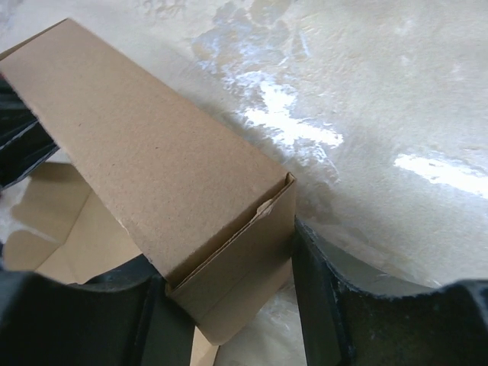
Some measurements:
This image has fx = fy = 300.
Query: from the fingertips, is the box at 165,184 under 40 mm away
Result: No.
